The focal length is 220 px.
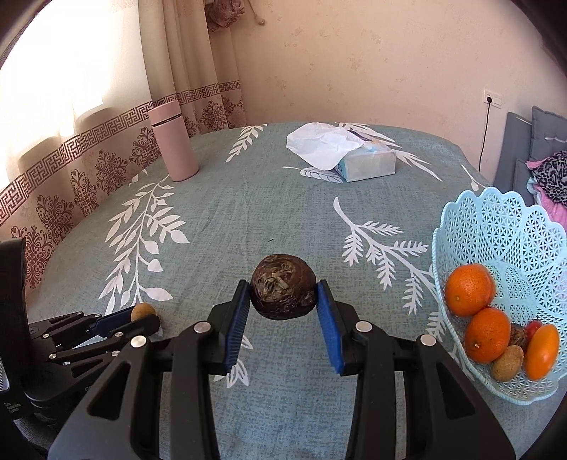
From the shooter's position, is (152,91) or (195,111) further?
(195,111)

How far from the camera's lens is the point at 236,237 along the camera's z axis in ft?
0.824

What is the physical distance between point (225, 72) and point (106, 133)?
777mm

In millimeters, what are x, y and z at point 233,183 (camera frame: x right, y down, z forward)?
(-77, -78, 340)

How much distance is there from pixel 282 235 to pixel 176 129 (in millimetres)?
300

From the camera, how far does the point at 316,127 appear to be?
326 millimetres

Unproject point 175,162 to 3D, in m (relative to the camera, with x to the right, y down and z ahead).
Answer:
(-0.209, -0.139, 0.384)

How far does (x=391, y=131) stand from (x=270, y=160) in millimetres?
293

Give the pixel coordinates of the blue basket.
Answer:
(503, 226)

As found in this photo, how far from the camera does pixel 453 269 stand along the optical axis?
0.154m

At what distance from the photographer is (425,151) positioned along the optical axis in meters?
0.365

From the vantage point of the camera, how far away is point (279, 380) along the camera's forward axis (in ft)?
0.426

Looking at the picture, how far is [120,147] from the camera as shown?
471 millimetres

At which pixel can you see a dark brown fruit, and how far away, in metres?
(284, 292), 0.111 metres

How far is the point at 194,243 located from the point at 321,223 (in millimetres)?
156

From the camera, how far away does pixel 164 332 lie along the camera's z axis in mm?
166

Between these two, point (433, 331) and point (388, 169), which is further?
point (388, 169)

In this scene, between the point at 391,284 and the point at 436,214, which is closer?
the point at 391,284

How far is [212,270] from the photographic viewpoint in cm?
21.8
